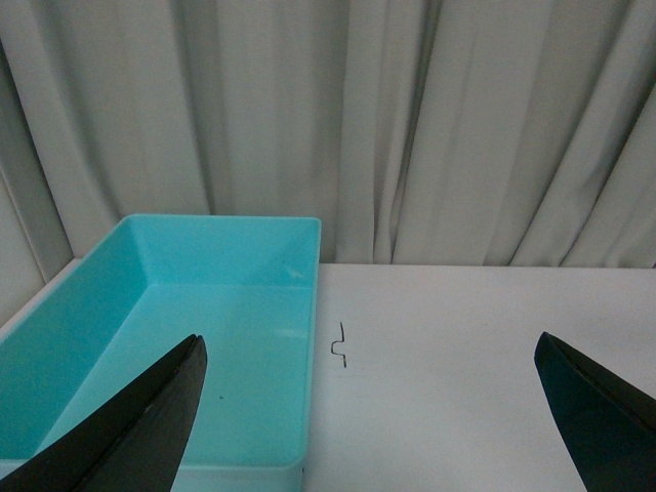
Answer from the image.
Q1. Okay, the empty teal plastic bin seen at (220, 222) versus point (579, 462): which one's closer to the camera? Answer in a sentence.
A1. Between the empty teal plastic bin seen at (220, 222) and point (579, 462), the one closer to the camera is point (579, 462).

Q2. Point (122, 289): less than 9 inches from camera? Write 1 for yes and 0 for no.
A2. 0

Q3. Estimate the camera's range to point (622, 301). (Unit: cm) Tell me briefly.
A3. In camera coordinates, point (622, 301) has a depth of 54.6 centimetres.

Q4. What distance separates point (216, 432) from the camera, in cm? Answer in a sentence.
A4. In this image, the depth of point (216, 432) is roughly 36.4 centimetres.

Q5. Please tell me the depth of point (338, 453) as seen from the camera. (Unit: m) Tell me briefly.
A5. The range from the camera to point (338, 453) is 0.354 metres.

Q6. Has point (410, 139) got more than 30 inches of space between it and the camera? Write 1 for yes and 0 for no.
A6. 0

